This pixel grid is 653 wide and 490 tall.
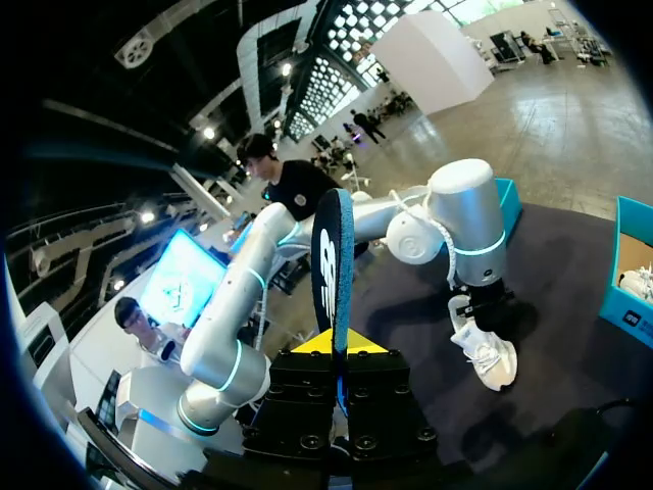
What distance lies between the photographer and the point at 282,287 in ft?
11.785

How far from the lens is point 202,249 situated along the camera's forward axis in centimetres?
169.8

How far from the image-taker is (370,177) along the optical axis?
15.279 ft

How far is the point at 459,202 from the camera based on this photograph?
0.778 ft

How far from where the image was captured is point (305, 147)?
6.818 meters

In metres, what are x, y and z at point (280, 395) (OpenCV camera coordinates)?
(-0.025, 0.058, 0.070)

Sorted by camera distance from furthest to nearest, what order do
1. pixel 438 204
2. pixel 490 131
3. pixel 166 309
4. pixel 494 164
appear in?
pixel 490 131 → pixel 494 164 → pixel 166 309 → pixel 438 204

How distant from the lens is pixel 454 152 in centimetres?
282.8

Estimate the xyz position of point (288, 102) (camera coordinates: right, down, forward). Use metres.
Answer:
(-1.827, -5.149, 6.011)

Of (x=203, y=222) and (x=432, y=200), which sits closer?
(x=432, y=200)

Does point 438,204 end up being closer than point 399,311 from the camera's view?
Yes

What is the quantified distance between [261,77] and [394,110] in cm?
449.7

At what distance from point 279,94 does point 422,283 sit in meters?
7.564

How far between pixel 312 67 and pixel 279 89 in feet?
4.542

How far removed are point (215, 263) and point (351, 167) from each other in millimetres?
3910

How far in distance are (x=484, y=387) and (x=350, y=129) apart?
7.786 metres

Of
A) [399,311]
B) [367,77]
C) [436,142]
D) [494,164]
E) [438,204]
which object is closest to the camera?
[438,204]

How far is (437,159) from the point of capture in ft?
10.086

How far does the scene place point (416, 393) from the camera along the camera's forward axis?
0.489 metres

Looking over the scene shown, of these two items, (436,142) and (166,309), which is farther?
(436,142)

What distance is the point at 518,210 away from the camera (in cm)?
58.5

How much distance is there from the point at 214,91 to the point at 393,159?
4816 millimetres

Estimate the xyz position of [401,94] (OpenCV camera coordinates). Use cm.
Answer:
(202.7, -523.7, 558.9)
